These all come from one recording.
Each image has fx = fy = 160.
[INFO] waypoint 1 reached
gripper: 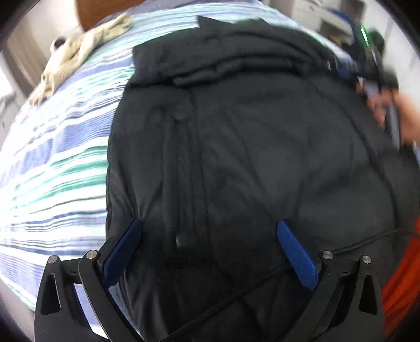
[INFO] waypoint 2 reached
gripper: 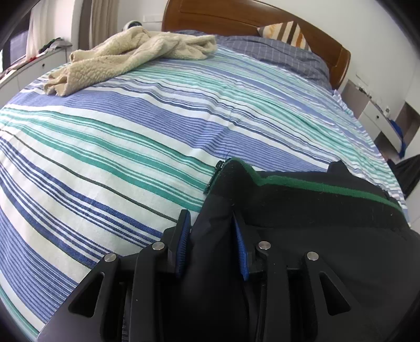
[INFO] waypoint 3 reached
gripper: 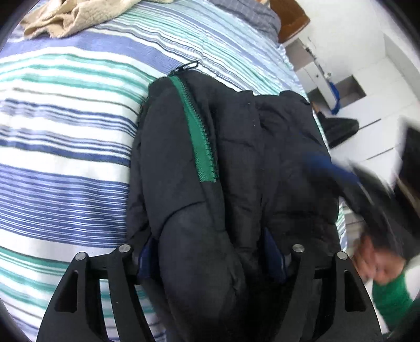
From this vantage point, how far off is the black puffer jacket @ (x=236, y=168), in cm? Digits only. 11.4
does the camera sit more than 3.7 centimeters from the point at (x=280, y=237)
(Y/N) Y
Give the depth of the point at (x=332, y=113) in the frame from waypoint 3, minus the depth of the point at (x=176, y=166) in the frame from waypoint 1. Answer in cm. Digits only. 166.7
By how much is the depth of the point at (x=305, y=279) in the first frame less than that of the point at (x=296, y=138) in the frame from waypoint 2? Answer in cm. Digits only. 18.0
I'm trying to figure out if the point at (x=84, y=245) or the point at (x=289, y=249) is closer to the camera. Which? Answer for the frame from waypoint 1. point at (x=289, y=249)
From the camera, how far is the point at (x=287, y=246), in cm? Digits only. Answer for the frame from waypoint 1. 8.4
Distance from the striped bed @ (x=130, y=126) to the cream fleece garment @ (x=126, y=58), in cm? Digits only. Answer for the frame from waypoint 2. 22.5
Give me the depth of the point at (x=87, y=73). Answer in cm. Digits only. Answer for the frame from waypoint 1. 22.9
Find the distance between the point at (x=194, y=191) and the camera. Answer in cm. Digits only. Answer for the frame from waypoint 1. 12.5
